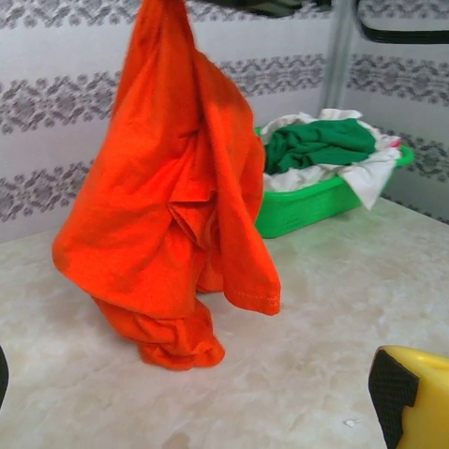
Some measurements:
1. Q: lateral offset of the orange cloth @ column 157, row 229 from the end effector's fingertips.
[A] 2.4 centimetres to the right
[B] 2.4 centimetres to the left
B
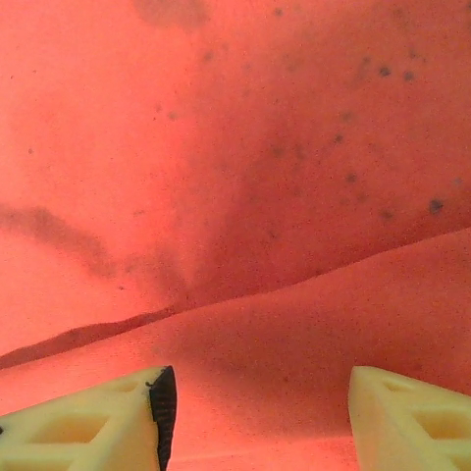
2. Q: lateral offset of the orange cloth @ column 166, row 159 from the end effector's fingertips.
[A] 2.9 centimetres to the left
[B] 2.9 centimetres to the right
A
